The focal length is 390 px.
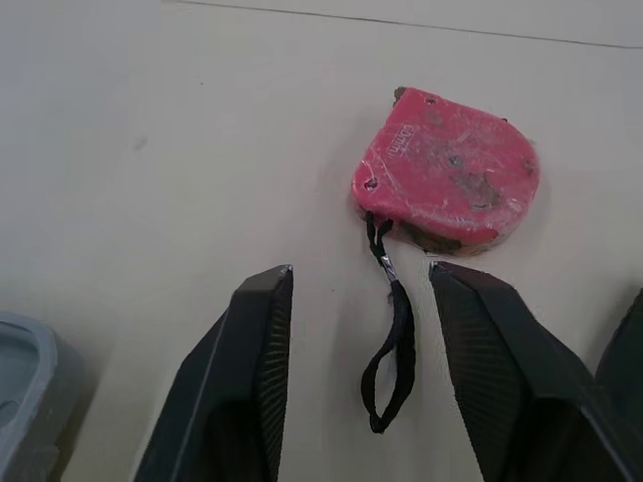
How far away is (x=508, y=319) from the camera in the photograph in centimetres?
6.7

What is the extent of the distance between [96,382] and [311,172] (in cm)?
10.0

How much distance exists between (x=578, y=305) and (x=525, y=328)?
7.2 cm

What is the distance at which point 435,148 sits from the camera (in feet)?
0.461

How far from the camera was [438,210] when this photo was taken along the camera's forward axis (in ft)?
0.416

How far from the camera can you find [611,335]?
0.369 ft

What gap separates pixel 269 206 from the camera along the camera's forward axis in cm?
14.8

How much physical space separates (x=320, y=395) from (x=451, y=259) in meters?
0.062

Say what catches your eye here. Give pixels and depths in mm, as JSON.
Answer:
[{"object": "tape measure", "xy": [447, 181], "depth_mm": 133}]

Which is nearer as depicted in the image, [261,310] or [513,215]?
[261,310]

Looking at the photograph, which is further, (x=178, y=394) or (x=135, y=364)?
(x=135, y=364)

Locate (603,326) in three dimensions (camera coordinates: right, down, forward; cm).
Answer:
(8.3, 2.5, 11.5)

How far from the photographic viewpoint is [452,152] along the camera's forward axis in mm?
139

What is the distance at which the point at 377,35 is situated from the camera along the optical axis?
0.663 feet

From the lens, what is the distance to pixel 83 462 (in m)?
0.102

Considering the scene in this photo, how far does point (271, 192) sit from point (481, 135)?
80 mm

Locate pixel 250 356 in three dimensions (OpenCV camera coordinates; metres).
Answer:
(-0.011, 0.018, 0.063)

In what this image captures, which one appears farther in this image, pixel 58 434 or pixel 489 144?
pixel 489 144
